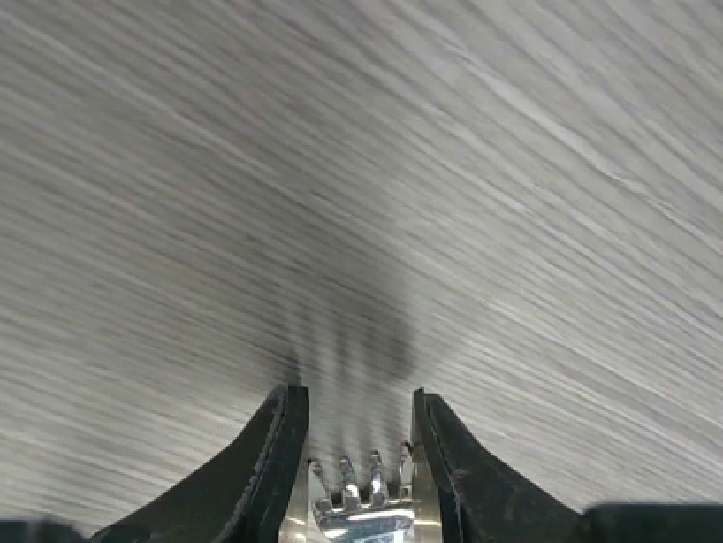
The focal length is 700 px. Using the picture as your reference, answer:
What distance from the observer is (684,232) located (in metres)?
0.151

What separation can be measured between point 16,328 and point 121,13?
0.063 meters

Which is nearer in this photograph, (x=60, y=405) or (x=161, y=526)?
(x=161, y=526)

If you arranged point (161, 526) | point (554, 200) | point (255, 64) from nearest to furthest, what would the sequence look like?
1. point (161, 526)
2. point (255, 64)
3. point (554, 200)

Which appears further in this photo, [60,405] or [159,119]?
[60,405]

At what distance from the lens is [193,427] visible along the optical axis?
0.153 metres

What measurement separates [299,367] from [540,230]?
0.192 ft

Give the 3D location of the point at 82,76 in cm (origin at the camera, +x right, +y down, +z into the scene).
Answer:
(-4.5, -3.1, 11.4)

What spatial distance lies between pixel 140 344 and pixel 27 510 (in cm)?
5.4

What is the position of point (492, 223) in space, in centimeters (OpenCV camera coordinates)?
(2.6, -1.0, 14.1)

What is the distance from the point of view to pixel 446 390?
0.161m

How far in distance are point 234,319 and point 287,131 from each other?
0.040 metres

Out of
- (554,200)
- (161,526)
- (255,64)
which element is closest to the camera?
(161,526)

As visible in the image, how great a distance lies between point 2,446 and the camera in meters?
0.147

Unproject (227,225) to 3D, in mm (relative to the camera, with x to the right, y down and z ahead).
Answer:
(-25, -8, 131)

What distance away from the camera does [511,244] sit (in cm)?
14.4

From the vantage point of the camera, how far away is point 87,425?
0.148 meters

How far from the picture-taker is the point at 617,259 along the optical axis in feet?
0.495

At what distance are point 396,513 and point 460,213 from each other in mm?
82

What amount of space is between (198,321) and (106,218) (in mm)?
27

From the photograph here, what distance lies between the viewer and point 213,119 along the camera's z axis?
12.1 cm

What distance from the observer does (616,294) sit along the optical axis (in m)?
0.156

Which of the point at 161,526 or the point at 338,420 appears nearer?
the point at 161,526
